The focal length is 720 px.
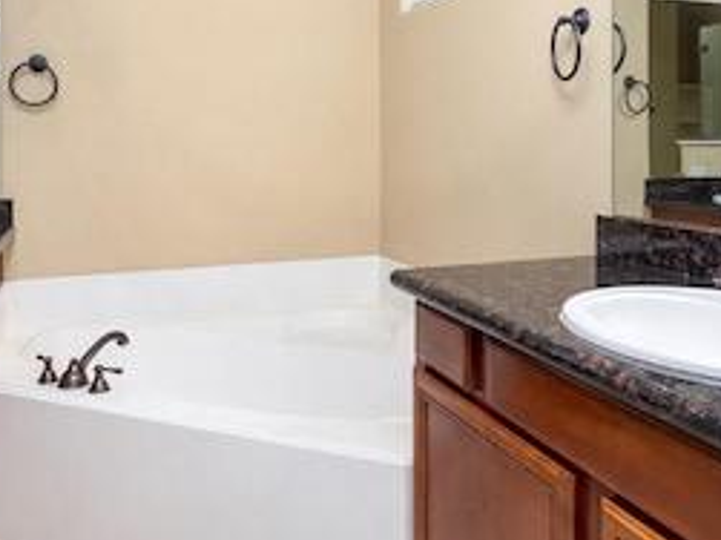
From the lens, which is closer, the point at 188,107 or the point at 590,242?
the point at 590,242

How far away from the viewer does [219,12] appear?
9.46 feet

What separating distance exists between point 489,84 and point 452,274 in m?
0.95

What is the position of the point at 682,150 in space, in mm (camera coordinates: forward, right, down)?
(1666, 760, -294)

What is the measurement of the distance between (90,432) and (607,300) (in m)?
1.48

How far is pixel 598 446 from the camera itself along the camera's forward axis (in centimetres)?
109

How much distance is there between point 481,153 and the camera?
2401mm

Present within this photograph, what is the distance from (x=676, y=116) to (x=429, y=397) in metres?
0.87

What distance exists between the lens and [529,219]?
7.12 ft

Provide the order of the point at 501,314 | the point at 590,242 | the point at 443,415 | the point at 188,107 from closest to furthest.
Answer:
the point at 501,314
the point at 443,415
the point at 590,242
the point at 188,107

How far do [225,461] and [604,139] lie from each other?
1261 millimetres

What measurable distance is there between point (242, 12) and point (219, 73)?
10.9 inches

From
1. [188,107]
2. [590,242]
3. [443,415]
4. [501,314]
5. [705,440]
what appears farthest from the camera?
[188,107]

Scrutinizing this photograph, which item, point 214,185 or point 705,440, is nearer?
point 705,440

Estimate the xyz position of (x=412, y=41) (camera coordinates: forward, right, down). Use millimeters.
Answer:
(2815, 212, -948)

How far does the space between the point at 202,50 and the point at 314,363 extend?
1.35 metres

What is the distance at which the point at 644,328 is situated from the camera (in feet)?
4.27

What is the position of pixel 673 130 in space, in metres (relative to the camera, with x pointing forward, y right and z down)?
(1.67, 0.75, -0.34)

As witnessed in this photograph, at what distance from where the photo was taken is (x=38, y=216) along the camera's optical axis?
2.80 meters

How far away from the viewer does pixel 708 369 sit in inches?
36.6

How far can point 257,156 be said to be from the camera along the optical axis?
10.1 feet

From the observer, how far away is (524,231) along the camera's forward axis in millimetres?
2209
